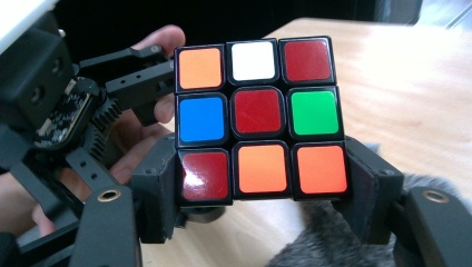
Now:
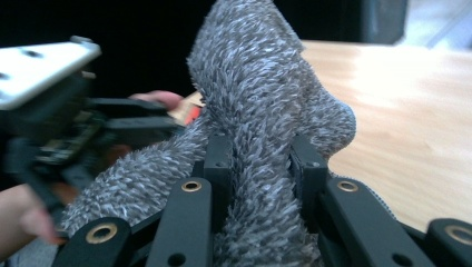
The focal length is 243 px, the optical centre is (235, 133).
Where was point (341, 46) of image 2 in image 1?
[362, 25]
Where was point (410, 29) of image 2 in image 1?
[426, 12]
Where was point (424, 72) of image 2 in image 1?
[460, 55]
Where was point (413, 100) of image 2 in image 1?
[447, 86]
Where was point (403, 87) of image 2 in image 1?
[435, 71]
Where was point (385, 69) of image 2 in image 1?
[413, 51]
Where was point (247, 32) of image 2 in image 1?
out of view
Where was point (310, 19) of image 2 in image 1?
out of view
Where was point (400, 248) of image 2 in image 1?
on the gripper
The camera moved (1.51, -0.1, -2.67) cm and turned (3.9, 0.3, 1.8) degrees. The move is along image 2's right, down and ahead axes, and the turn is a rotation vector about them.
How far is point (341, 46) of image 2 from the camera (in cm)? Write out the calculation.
Same point in image 1: (362, 25)
Lens distortion: small
With the camera's turn undone = (362, 25) rotated by (-3.9, -0.3, -1.8) degrees = (354, 41)
Parallax in x = 354 - 341 = 13 px
Pixels from centre = 354 - 235 = 119 px
Depth = (focal length * move right - pixels from centre * move ahead) / parallax = (243 * 1.51 - 119 * (-2.67)) / 13 = (366.93 - (-317.73)) / 13 = 684.66 / 13 = 52.7 cm
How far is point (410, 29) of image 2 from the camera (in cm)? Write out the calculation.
Same point in image 1: (426, 12)
Lens distortion: small
With the camera's turn undone = (426, 12) rotated by (-3.9, -0.3, -1.8) degrees = (415, 27)
Parallax in x = 415 - 410 = 5 px, too small to triangulate
Depth by eye ≈ 187.3 cm
